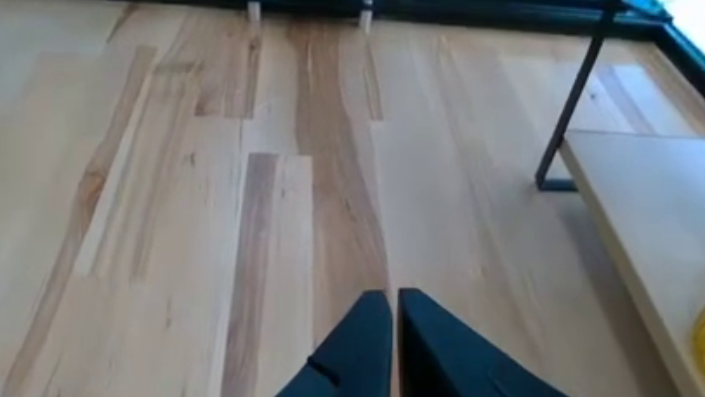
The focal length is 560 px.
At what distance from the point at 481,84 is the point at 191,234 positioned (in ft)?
0.97

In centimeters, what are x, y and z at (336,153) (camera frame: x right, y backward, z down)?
(-1.2, -40.6, -3.2)

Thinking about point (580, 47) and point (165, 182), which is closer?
point (165, 182)

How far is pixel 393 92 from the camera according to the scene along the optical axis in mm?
474

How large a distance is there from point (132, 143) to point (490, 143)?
0.861ft

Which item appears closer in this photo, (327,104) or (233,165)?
(233,165)

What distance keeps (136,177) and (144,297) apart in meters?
0.10

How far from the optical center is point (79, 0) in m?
0.53

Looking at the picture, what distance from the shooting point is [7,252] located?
0.999 feet

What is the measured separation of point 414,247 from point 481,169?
10.0 cm

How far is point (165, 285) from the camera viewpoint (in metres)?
0.30

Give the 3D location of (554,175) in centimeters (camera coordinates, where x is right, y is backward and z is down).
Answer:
(14.4, -40.8, -1.6)

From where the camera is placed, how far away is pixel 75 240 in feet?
1.04

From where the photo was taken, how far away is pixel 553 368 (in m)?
0.29

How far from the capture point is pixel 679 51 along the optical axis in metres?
0.57

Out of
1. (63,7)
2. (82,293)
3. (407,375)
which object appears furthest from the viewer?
(63,7)

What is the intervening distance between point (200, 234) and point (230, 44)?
0.23m

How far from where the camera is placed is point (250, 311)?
0.30 metres

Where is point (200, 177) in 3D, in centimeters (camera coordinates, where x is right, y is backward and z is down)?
(-10.0, -37.0, -1.4)

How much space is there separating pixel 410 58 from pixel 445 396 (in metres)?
0.48

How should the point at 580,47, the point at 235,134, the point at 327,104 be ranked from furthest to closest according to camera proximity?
1. the point at 580,47
2. the point at 327,104
3. the point at 235,134

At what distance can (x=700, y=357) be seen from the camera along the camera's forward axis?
0.837 feet

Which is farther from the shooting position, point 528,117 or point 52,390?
point 528,117
